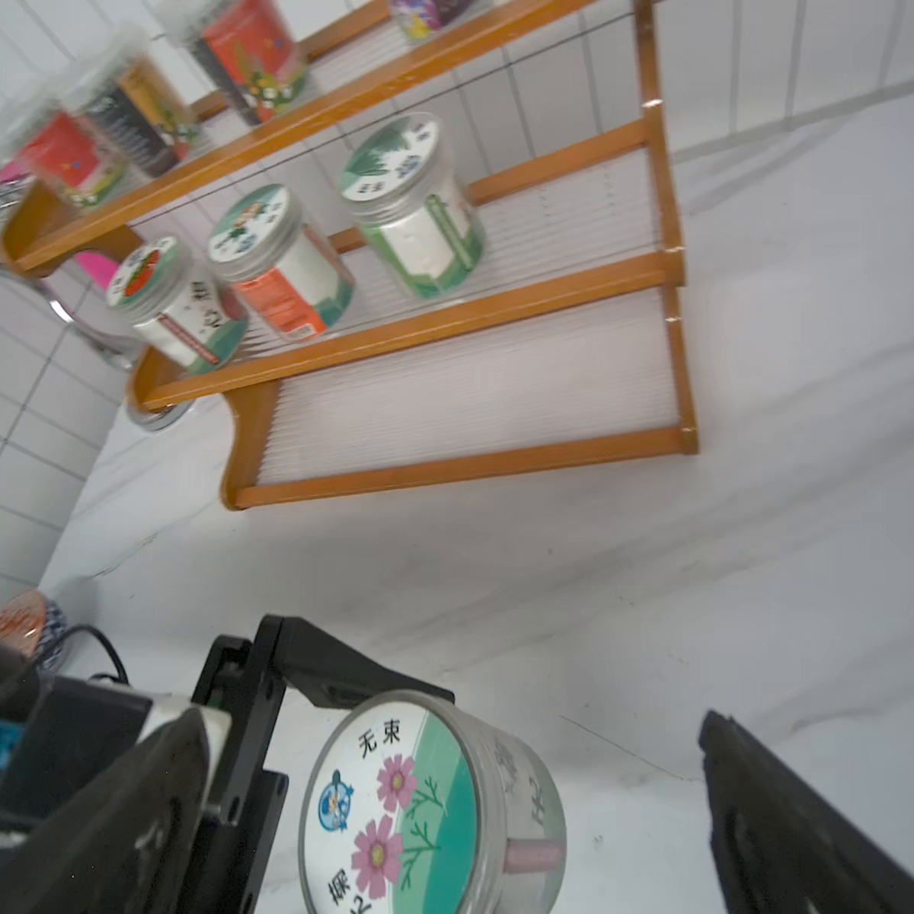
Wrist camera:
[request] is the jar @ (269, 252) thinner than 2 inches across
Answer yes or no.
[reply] no
